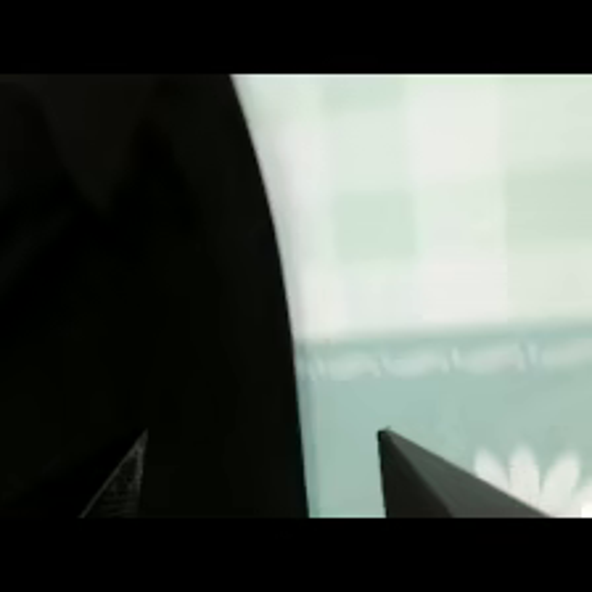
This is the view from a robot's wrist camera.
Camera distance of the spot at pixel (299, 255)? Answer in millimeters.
About 333 mm from the camera.
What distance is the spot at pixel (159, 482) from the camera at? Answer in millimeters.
Around 340 mm.
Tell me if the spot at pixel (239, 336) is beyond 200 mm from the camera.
Yes
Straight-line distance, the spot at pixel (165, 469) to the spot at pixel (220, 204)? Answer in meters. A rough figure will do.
I'd say 0.15 m.
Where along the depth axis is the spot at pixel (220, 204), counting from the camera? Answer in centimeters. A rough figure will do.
Approximately 32 cm.
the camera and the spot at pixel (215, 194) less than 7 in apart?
No
